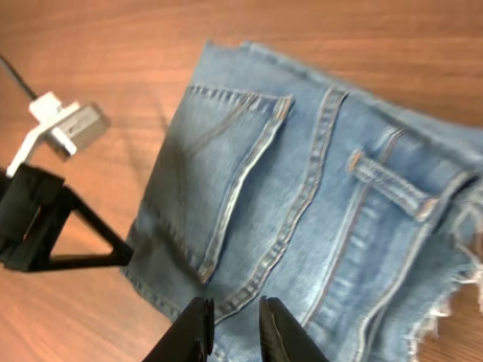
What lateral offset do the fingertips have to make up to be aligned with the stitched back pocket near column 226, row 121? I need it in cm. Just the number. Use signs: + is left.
+1.0
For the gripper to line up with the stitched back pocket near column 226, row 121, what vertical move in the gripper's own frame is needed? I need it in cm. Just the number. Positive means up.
+0.1
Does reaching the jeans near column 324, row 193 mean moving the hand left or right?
right
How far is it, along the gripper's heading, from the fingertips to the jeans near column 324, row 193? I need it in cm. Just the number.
13.9
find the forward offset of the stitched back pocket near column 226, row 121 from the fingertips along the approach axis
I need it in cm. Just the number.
21.6
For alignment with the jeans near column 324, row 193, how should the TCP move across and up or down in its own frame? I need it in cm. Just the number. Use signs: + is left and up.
-6.0, -2.9
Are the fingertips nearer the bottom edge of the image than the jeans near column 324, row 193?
yes
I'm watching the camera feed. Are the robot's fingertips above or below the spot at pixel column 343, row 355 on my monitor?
above
